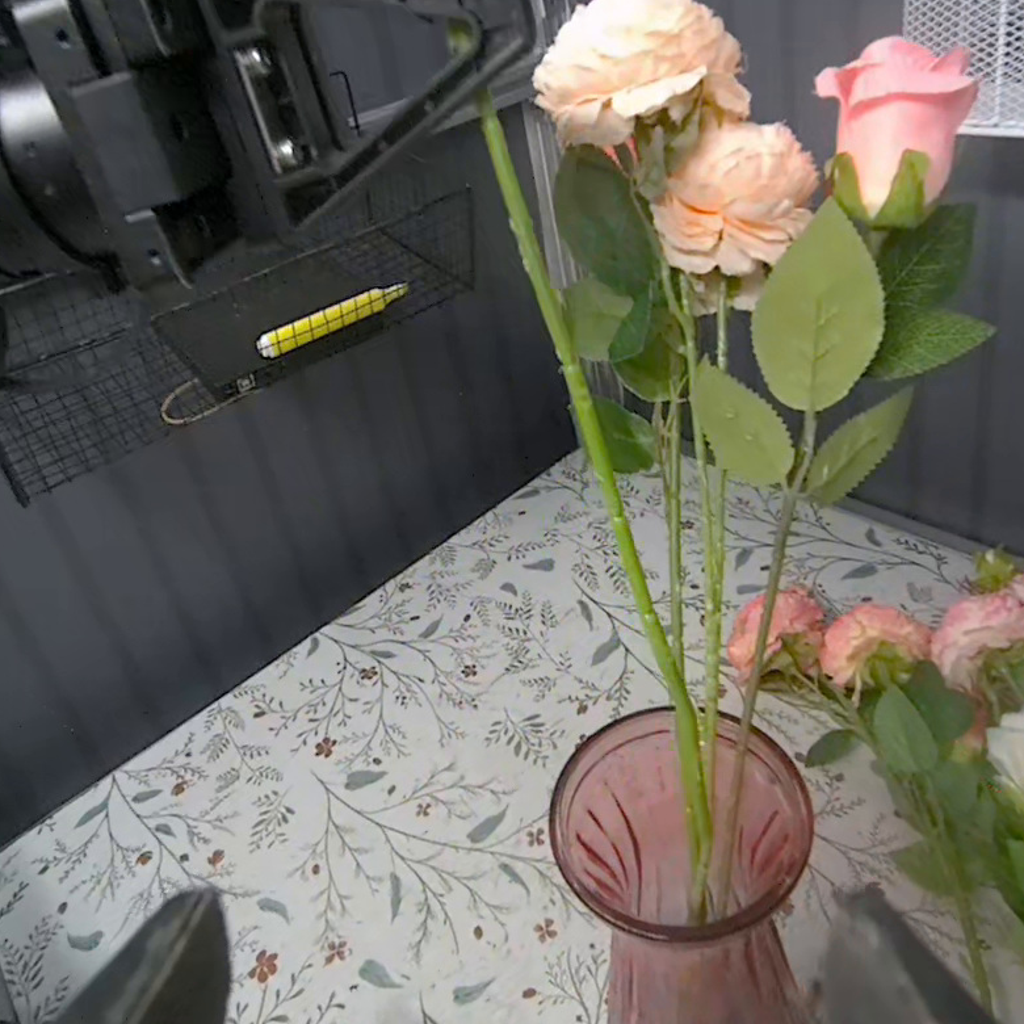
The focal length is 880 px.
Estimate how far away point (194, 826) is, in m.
0.65
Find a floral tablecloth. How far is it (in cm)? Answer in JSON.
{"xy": [376, 759], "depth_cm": 67.3}
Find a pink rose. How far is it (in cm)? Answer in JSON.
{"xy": [898, 106], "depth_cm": 29.7}
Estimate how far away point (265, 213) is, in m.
0.23
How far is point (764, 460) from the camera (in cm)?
33.5
